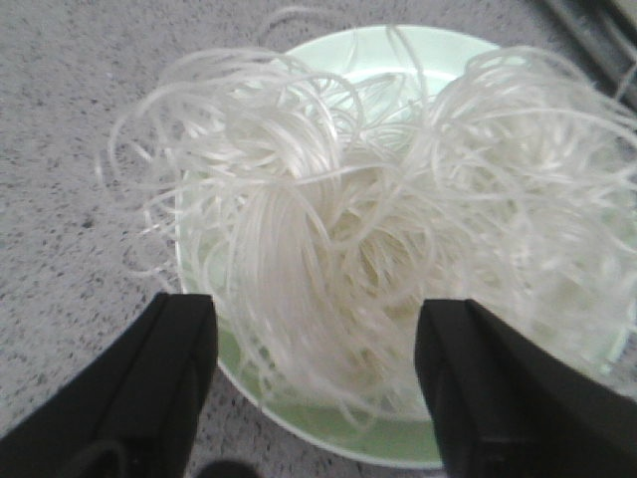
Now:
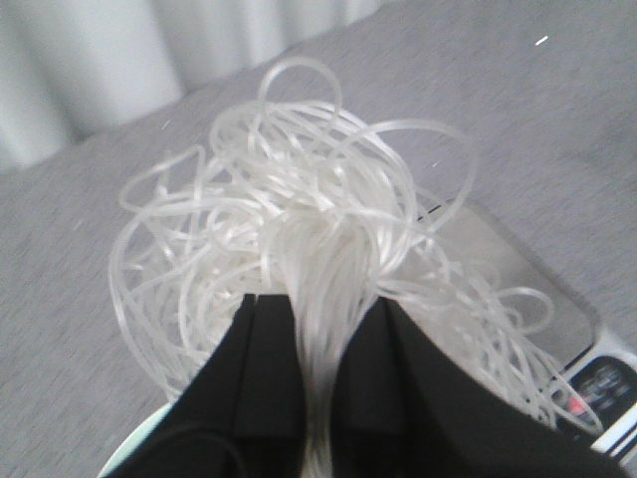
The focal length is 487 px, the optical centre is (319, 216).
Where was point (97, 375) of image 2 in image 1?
[192, 20]
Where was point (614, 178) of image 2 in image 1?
out of view
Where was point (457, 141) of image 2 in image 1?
out of view
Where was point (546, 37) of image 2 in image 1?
out of view
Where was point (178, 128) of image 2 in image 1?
out of view
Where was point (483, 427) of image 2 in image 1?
on the gripper
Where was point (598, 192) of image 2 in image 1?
out of view
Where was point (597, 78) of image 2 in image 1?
out of view
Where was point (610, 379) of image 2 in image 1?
out of view
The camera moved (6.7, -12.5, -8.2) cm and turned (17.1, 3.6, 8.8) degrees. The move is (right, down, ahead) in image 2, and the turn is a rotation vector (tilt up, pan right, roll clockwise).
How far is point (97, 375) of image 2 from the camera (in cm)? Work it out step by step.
In image 1: (192, 20)
Lens distortion: small
Corrected for the turn = (192, 20) rotated by (-17.1, -3.6, -8.8) degrees = (151, 195)
Shift in y = 195 - 375 = -180 px
Pixels from centre = 195 - 216 = -21 px
Depth = (focal length × move down - pixels from centre × move ahead) / shift = (487 × (-12.5) - (-21) × (-8.2)) / (-180) = (-6087.5 - 172.2) / (-180) = -6259.7 / (-180) = 34.8 cm
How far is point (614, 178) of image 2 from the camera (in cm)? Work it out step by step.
In image 1: out of view, so can't triangulate
Depth ≈ 43.6 cm
